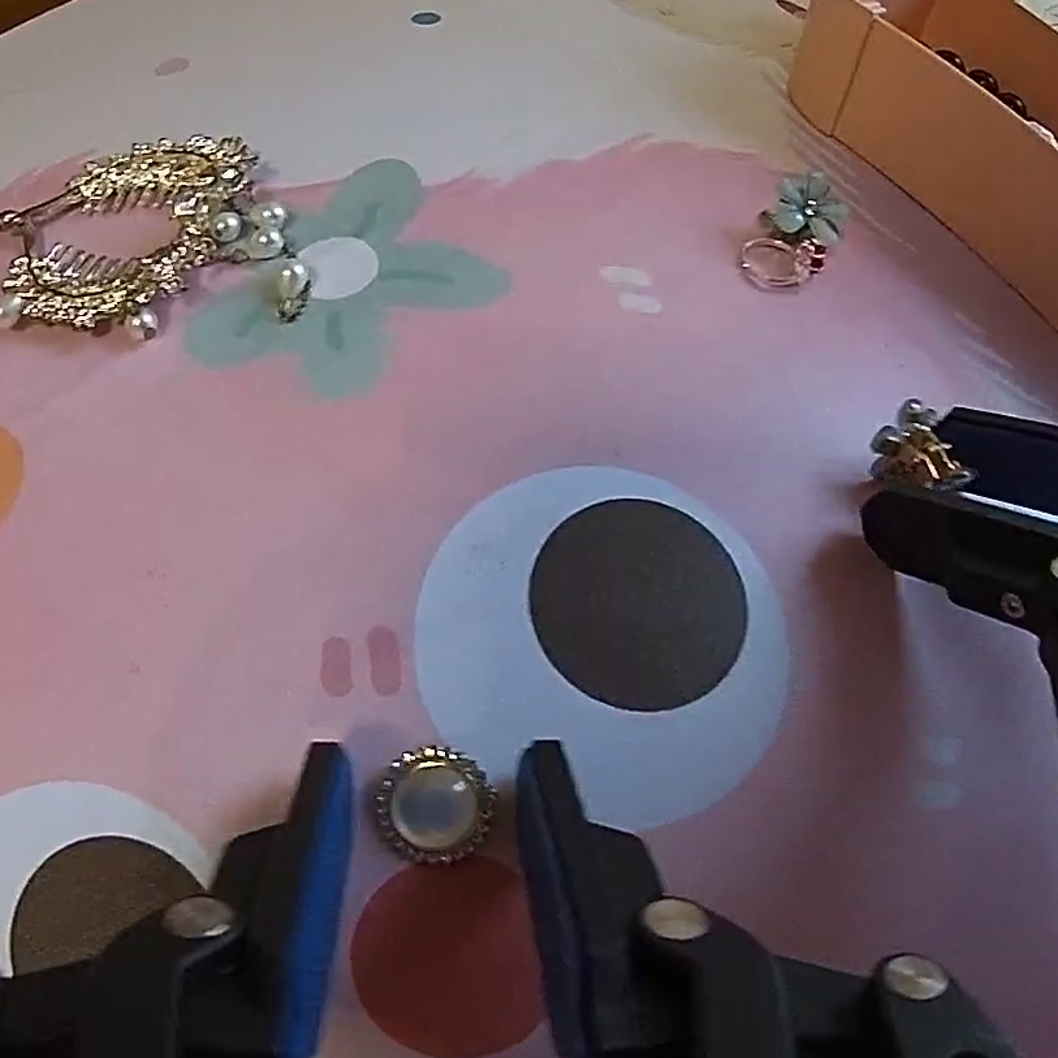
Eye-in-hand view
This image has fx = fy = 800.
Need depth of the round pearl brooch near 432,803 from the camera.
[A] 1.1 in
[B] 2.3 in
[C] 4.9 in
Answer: C
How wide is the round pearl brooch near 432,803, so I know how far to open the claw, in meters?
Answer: 0.020 m
